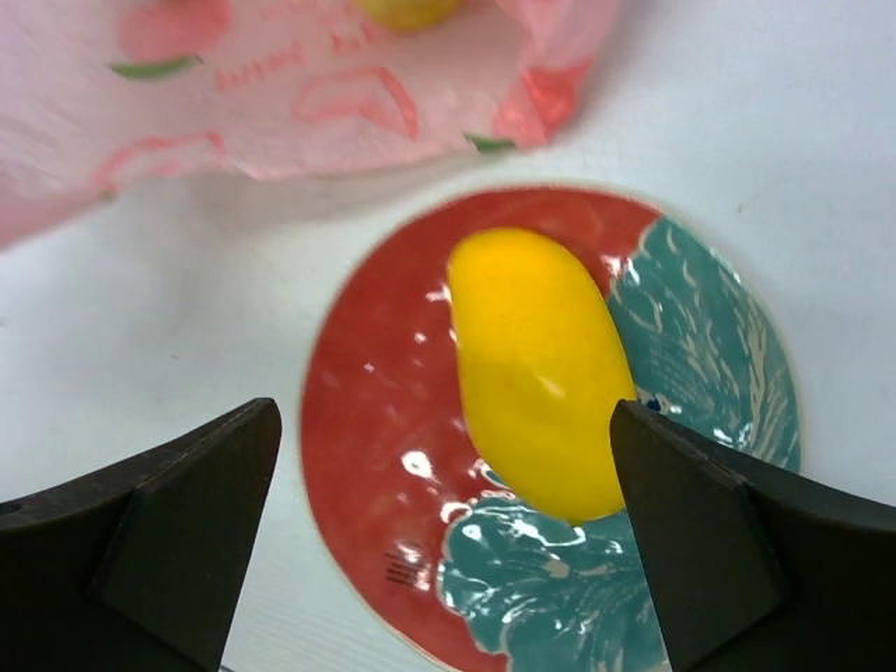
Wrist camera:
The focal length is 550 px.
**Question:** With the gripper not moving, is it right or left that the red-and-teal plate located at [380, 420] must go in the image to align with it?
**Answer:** Right

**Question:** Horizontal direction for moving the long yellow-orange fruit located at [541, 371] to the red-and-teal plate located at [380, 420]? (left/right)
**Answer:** Left

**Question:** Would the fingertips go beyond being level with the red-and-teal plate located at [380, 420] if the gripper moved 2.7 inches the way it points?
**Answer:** Yes

